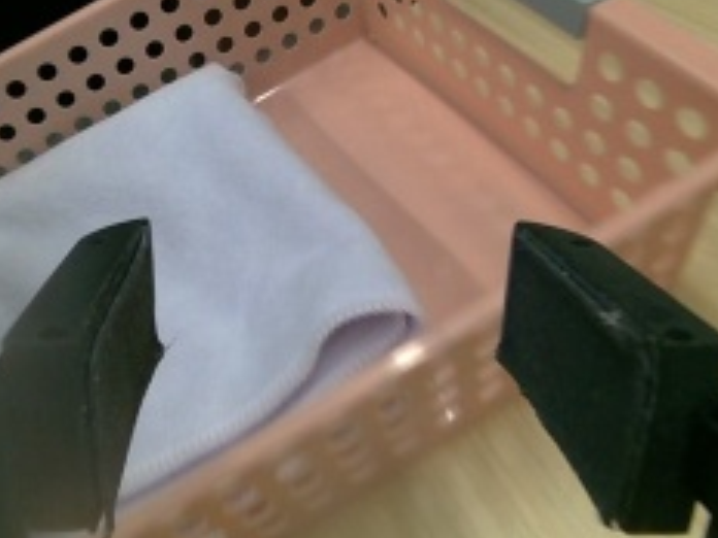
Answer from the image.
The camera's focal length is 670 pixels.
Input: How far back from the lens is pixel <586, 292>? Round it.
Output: 0.09 metres
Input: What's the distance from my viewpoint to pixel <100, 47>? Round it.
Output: 0.27 metres
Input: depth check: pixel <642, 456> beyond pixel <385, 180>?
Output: nope
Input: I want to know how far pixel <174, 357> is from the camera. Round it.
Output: 0.22 metres
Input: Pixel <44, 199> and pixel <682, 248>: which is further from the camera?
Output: pixel <44, 199>
